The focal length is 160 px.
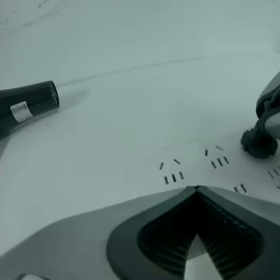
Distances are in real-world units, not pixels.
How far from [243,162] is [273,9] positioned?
509 mm

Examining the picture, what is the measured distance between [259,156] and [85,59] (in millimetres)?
355

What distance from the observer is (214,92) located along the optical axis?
9.19 inches

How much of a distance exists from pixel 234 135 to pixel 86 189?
6.35 inches

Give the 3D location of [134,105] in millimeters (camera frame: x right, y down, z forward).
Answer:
(-10, -53, 248)

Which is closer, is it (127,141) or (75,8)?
(127,141)

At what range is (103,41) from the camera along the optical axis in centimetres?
29.7

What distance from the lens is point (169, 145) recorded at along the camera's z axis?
18.1 centimetres

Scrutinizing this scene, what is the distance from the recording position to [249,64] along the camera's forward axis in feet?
0.936

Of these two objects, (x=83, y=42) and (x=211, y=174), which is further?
(x=83, y=42)

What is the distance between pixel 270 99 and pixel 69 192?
0.681ft

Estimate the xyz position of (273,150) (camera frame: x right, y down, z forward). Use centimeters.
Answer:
(11.2, 1.5, 10.3)

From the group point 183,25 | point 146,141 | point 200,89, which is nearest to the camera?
point 146,141

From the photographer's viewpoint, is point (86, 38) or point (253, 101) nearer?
point (253, 101)

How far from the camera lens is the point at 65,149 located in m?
0.213

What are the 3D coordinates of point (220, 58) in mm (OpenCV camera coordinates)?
(195, -209, 326)

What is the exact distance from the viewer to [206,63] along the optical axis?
0.312m

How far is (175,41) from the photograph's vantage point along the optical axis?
1.024 feet

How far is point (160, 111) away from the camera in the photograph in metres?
0.226

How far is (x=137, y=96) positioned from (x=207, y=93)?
0.394ft

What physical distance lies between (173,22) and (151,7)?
0.058 m

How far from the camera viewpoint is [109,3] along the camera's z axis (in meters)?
0.246

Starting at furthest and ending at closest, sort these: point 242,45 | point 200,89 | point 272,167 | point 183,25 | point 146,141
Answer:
point 242,45 → point 183,25 → point 200,89 → point 146,141 → point 272,167
